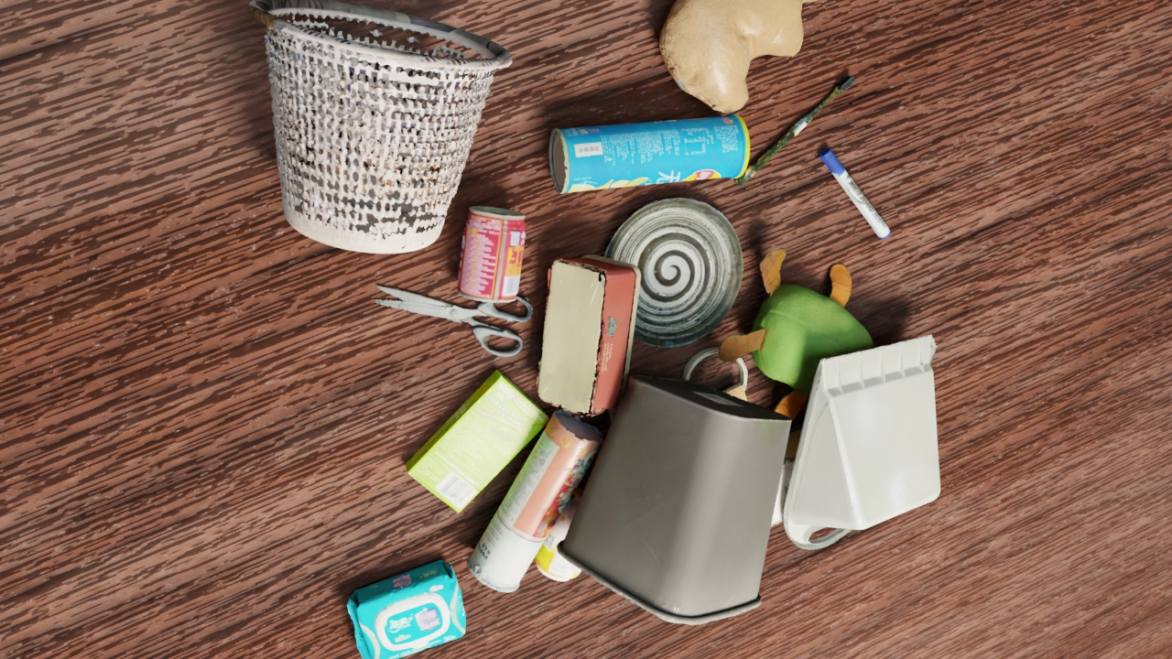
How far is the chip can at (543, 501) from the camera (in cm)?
98.8
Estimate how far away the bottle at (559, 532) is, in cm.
102.8
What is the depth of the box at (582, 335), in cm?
93.4
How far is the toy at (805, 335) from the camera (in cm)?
103.4
